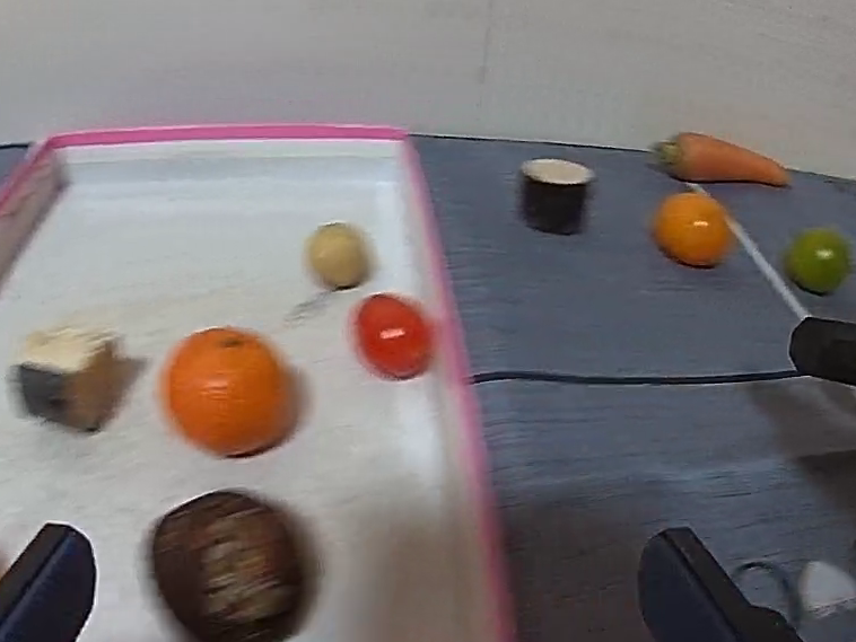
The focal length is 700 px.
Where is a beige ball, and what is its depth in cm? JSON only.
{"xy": [337, 254], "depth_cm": 26.7}
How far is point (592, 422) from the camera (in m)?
0.227
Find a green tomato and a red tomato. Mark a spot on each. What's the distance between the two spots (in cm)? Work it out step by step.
Green tomato: pixel (820, 249), depth ≈ 28.7 cm
Red tomato: pixel (393, 335), depth ≈ 22.9 cm
Offset across the image ≈ 21.9 cm
Depth offset = 28.7 - 22.9 = 5.8 cm
Distance = sqrt(offset across the image^2 + depth offset^2) = sqrt(21.9^2 + 5.8^2) = 22.7 cm
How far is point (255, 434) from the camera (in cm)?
19.6
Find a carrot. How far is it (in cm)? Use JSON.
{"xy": [695, 157], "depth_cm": 37.0}
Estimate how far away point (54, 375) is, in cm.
19.4
